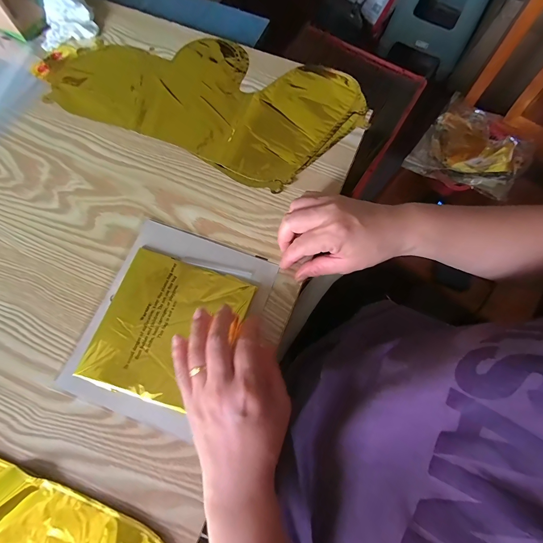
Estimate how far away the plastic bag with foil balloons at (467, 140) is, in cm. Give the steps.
Endpoints: (428, 128), (516, 178)
Actual size ≈ 23.5 cm
Size in the image = √((516 - 428)² + (178 - 128)²) = 101 px
Focal length ≈ 300 px
Distance = focal length × actual size / size in the image = 300 × 23.5 / 101 = 69.8 cm
